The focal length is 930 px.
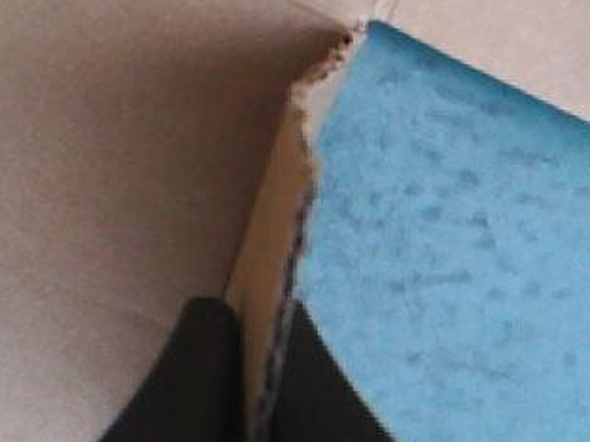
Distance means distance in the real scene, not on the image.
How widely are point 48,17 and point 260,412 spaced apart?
0.092 metres

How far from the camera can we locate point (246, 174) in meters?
0.176

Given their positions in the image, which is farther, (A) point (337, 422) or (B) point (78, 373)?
(B) point (78, 373)

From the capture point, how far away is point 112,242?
0.571 ft

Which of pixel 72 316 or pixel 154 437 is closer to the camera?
pixel 154 437

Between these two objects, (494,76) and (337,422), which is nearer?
(337,422)

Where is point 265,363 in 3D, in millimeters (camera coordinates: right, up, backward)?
(-3, -15, -102)

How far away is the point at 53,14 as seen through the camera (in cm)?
15.9

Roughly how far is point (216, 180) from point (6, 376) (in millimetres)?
54

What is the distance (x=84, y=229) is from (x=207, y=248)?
23 millimetres

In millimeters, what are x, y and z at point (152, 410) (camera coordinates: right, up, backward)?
(-14, -18, -91)

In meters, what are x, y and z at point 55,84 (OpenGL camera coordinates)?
(-0.043, 0.024, -0.163)

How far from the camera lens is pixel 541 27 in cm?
18.5

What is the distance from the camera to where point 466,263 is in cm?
19.2

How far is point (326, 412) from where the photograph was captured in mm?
93

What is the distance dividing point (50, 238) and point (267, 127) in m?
0.045

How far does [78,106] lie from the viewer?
0.165m

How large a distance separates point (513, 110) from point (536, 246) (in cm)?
2.9

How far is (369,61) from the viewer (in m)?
0.175

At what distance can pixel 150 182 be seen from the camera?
172mm
